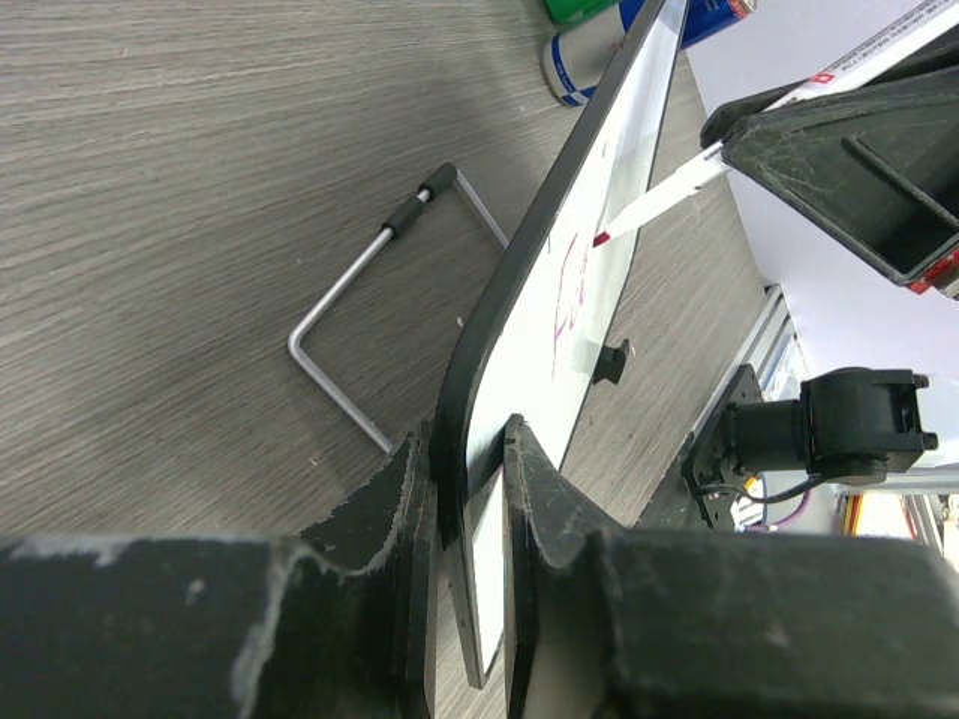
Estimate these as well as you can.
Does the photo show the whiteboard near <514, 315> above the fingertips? yes
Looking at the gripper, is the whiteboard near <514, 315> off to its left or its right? right
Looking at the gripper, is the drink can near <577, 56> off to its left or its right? right
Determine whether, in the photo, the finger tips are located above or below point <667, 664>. above
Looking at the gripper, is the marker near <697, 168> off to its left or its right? right
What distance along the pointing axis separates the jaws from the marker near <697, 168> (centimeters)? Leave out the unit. 8.8
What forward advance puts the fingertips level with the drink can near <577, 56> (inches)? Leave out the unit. 13.4
